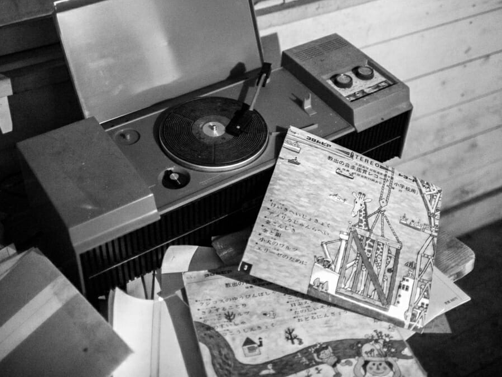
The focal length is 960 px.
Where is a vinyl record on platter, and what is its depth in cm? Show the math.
Pixel: (211, 135)
Opposite edges: (159, 129), (267, 141)
Apparent size = sqrt((267 - 159)^2 + (141 - 129)^2) = 109 px
True size: about 17.9 cm
Depth = focal length * true size / apparent size = 960 * 17.9 / 109 = 157.7 cm
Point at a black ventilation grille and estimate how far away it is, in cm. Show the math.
Pixel: (211, 215)
Opposite edges: (85, 277), (409, 119)
Apparent size = sqrt((409 - 85)^2 + (277 - 119)^2) = 360 px
True size: about 57.6 cm
Depth = focal length * true size / apparent size = 960 * 57.6 / 360 = 153.6 cm
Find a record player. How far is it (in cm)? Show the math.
Pixel: (186, 119)
Opposite edges: (30, 200), (344, 39)
Apparent size = sqrt((344 - 30)^2 + (200 - 39)^2) = 353 px
True size: about 58.1 cm
Depth = focal length * true size / apparent size = 960 * 58.1 / 353 = 158.0 cm
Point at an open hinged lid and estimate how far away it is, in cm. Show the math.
Pixel: (159, 37)
Opposite edges: (69, 67), (251, 5)
Apparent size = sqrt((251 - 69)^2 + (67 - 5)^2) = 192 px
True size: about 32.5 cm
Depth = focal length * true size / apparent size = 960 * 32.5 / 192 = 162.5 cm
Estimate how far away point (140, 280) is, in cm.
154.3
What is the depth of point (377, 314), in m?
1.462
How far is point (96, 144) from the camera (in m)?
1.509
